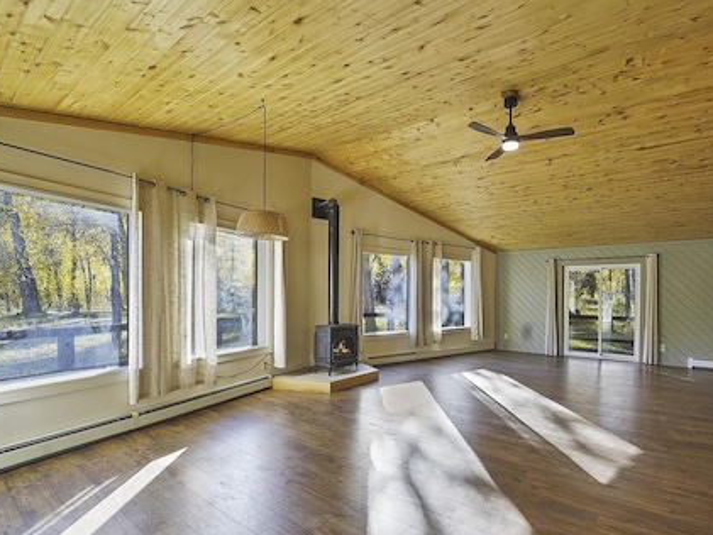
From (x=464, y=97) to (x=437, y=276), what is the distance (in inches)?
180

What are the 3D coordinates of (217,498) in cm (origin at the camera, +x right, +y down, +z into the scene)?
(-86, 148, 270)

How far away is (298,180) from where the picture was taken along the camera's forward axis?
6343 millimetres

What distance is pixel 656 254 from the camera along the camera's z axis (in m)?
7.19

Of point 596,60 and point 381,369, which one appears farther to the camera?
point 381,369

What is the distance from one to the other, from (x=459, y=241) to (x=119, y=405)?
6714mm

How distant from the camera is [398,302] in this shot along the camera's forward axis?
7.99 metres

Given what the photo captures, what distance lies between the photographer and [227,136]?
517cm

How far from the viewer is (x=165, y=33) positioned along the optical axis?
9.35 ft

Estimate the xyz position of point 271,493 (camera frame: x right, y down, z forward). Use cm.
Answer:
(-53, 149, 272)

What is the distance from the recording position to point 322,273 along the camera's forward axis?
21.5 feet

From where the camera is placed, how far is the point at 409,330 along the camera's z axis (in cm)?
797

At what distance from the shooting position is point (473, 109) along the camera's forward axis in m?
4.51

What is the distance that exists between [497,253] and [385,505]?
797cm

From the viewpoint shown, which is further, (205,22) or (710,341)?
(710,341)

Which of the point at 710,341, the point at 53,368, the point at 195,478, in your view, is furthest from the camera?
the point at 710,341

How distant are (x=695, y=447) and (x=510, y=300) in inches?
248

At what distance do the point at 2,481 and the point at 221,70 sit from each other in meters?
3.34

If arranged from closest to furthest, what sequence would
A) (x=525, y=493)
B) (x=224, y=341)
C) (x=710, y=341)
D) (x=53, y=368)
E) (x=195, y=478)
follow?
(x=525, y=493), (x=195, y=478), (x=53, y=368), (x=224, y=341), (x=710, y=341)

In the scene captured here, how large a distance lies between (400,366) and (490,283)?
133 inches

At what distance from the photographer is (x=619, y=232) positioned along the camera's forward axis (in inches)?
278

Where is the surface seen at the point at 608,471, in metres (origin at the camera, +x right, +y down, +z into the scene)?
(1.84, 1.48, 2.71)
